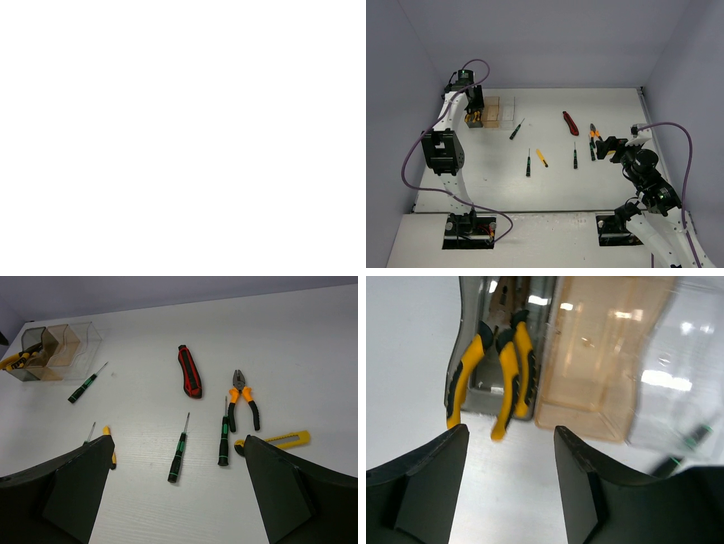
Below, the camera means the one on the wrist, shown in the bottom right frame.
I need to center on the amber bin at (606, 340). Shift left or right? right
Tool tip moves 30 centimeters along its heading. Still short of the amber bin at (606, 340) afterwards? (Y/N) N.
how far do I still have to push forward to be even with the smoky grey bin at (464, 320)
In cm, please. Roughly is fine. 11
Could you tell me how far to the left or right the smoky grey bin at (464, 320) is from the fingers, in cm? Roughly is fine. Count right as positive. -4
